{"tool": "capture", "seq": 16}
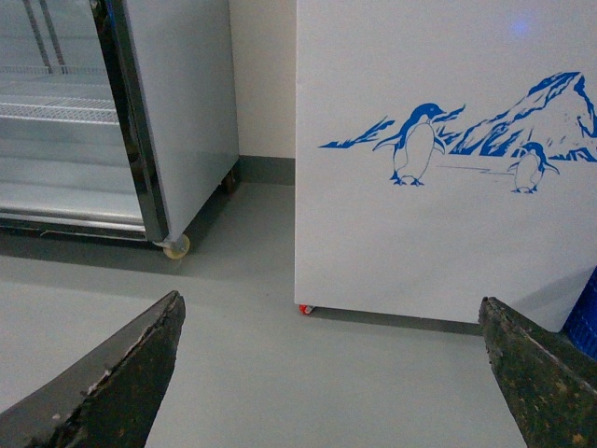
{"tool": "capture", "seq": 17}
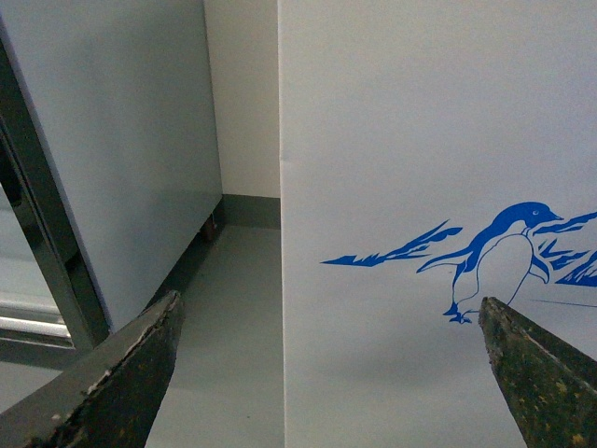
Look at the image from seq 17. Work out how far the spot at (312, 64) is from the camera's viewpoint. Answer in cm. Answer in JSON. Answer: {"value_cm": 23.3}
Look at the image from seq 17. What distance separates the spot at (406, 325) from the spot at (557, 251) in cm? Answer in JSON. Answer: {"value_cm": 13.9}
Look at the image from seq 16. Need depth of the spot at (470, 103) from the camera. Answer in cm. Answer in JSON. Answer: {"value_cm": 47.0}
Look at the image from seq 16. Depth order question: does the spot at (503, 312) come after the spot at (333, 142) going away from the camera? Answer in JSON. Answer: {"value": false}
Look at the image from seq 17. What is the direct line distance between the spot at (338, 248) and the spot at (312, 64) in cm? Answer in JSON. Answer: {"value_cm": 14.6}
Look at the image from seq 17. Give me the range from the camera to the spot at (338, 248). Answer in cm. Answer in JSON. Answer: {"value_cm": 31.3}
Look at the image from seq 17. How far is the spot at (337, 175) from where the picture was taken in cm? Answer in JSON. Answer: {"value_cm": 27.6}
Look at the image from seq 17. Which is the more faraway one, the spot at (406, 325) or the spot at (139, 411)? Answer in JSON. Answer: {"value": "spot at (406, 325)"}
